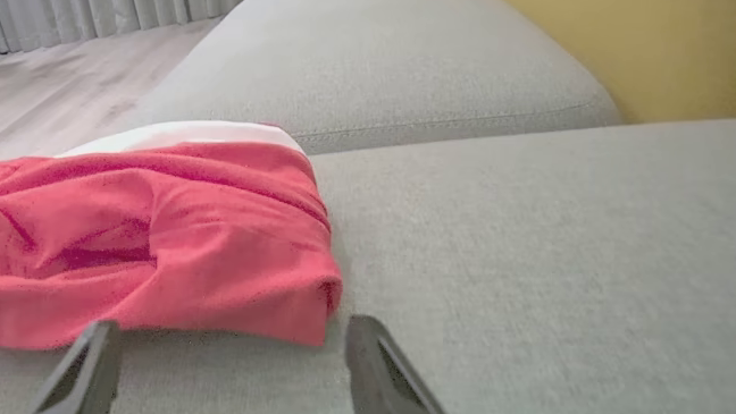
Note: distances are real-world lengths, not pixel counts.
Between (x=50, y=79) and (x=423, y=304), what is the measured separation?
2.859 m

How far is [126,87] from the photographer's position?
7.408 ft

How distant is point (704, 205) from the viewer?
31.5 centimetres

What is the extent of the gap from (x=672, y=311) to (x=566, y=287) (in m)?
0.037

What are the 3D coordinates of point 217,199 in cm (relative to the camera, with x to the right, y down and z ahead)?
(-5.5, -0.4, 20.4)

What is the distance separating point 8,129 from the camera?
191.1 centimetres

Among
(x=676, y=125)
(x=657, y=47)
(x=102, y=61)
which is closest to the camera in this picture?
(x=676, y=125)

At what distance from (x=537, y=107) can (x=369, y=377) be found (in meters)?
0.544

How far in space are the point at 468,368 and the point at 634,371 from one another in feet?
0.176

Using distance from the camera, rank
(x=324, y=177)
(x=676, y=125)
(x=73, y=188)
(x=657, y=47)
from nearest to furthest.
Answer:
1. (x=73, y=188)
2. (x=324, y=177)
3. (x=676, y=125)
4. (x=657, y=47)

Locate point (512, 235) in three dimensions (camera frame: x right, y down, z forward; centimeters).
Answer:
(6.7, 1.5, 29.1)

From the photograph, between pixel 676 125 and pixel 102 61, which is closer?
pixel 676 125

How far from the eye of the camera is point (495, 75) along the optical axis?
0.640 meters

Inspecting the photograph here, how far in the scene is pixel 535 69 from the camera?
65.8cm

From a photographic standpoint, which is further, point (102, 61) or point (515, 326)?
point (102, 61)

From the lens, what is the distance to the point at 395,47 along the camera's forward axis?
0.724m

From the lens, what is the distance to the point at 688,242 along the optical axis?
0.283m

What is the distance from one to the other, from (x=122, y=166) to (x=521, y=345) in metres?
0.176

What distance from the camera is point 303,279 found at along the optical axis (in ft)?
0.651

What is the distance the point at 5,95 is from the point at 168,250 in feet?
9.203

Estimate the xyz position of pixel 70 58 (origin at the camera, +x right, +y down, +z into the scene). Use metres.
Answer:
(-1.626, -0.851, 2.962)

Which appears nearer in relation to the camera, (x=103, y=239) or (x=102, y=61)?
(x=103, y=239)

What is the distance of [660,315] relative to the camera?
237mm
